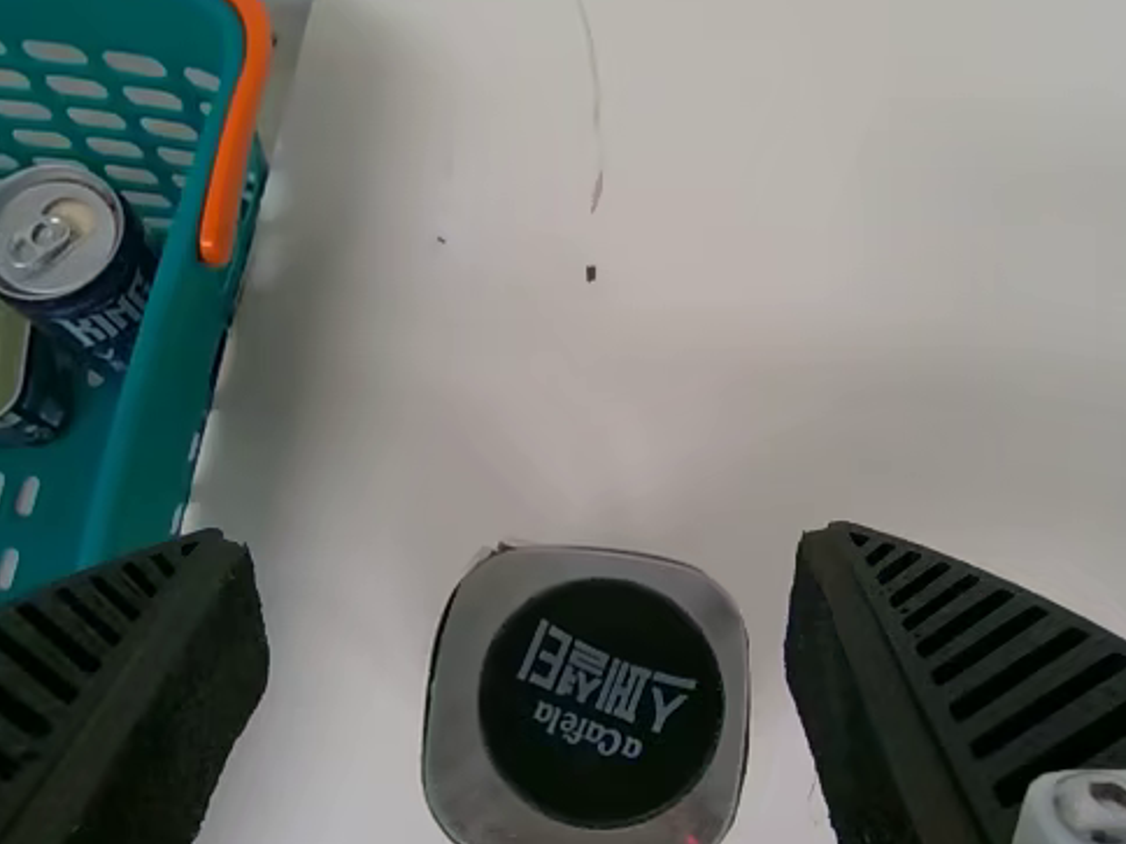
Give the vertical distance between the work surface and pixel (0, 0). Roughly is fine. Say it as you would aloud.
Two centimetres
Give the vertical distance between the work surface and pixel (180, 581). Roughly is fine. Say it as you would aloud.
Twenty centimetres
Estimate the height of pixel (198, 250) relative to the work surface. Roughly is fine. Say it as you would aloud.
Six centimetres
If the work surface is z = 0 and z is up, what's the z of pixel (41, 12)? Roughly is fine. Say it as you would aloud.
Two centimetres
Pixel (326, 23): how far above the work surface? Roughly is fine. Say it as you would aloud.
Zero centimetres
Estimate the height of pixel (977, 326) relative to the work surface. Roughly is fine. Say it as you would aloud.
Zero centimetres
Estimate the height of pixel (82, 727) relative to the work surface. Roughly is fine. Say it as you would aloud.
Twenty-two centimetres
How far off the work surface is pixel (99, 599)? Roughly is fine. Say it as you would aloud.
Twenty-one centimetres
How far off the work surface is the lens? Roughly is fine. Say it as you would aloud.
Thirty-one centimetres
